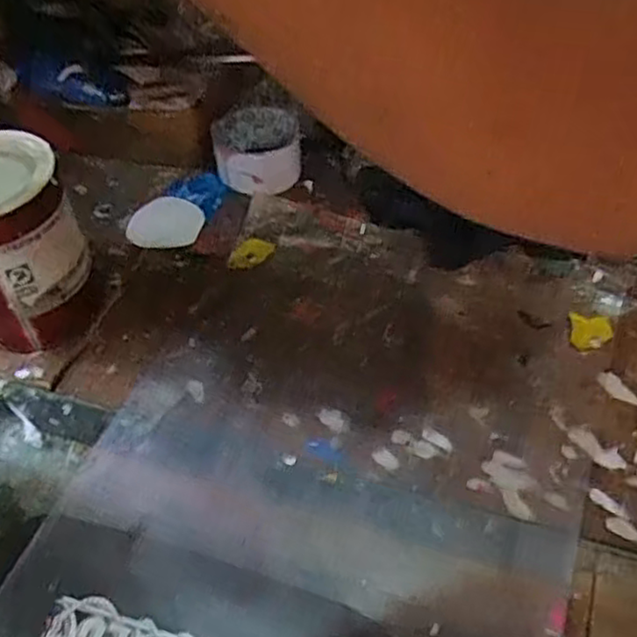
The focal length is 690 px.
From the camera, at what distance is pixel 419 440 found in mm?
500

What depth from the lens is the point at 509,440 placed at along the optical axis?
498 millimetres

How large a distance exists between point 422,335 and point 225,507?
208 millimetres

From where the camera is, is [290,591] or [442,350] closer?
[290,591]

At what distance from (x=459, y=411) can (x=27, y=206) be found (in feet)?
1.139

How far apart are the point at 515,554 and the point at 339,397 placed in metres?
0.168

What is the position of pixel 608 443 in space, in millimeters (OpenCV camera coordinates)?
(204, 89, 494)

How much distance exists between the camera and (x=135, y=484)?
1.583 feet

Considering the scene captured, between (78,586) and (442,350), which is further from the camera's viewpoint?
(442,350)

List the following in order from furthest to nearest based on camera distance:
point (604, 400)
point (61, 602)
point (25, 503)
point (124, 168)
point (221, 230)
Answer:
point (124, 168), point (221, 230), point (604, 400), point (25, 503), point (61, 602)

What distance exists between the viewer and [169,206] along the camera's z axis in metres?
0.683

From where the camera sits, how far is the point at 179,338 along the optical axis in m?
0.574

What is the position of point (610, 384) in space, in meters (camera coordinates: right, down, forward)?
(0.216, 0.050, 0.526)

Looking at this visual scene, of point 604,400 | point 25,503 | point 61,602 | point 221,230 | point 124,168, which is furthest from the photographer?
point 124,168

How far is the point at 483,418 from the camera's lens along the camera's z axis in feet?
1.690

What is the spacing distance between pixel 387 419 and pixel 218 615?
0.608ft

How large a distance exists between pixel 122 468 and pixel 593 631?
32.9 centimetres

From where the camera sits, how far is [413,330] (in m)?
0.561

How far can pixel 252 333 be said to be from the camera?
0.587 metres

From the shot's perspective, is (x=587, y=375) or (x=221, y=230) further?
(x=221, y=230)

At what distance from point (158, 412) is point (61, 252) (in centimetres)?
14.1

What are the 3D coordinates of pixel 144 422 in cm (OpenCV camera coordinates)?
(-13.4, 8.0, 52.0)

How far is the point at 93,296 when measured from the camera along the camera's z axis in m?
0.615
